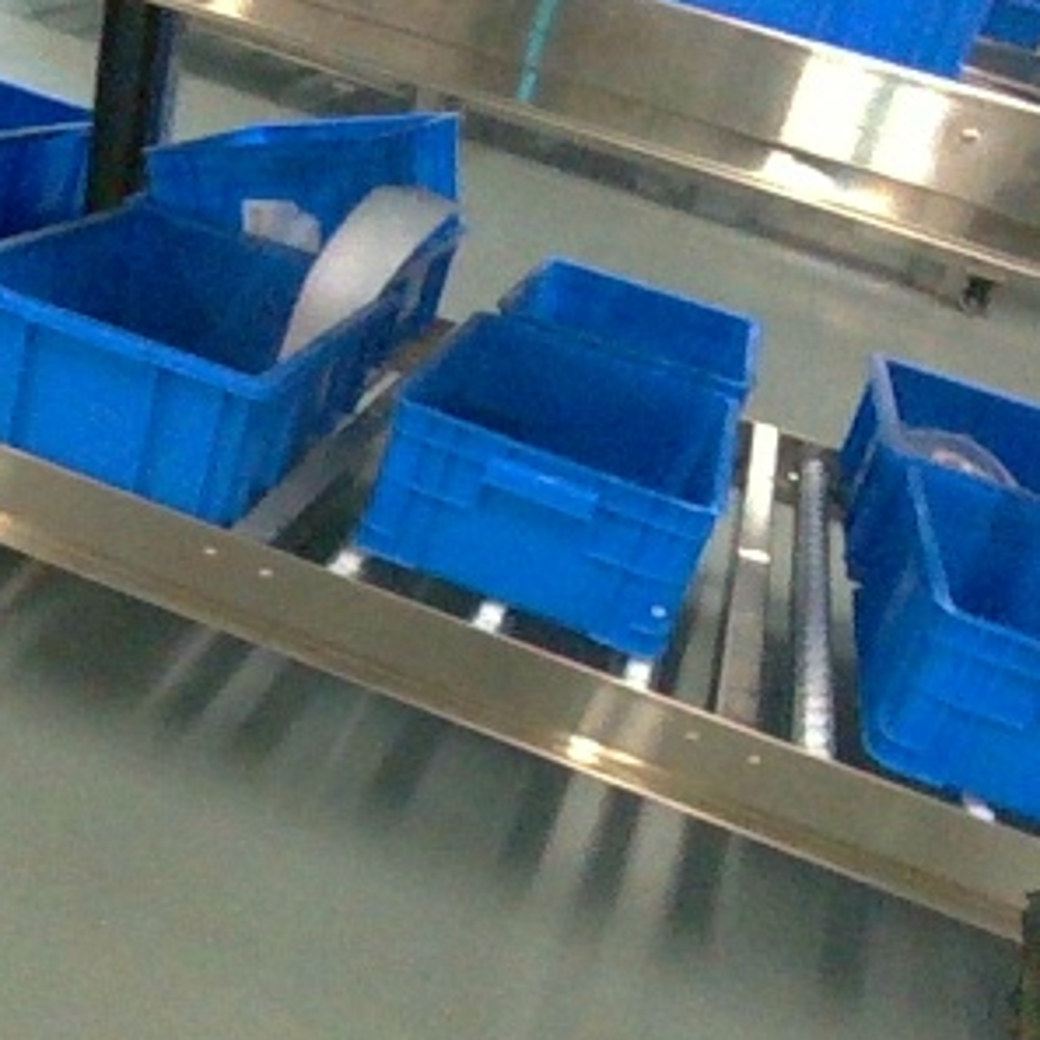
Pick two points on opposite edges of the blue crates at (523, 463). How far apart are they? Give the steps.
Physical size ≈ 30.2 cm
Edges: (397, 412), (709, 539)
Size in the image = √((709 − 397)² + (539 − 412)²) = 337 px
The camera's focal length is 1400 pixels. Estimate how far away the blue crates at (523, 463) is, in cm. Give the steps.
Distance = focal length × physical size ÷ size in the image = 1400 × 30.2 ÷ 337 = 125.5 cm
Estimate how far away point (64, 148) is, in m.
1.992
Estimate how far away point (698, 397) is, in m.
1.614
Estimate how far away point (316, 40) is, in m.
1.031
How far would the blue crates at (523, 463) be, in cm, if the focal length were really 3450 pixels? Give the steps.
Distance = focal length × physical size ÷ size in the image = 3450 × 30.2 ÷ 337 = 309.2 cm
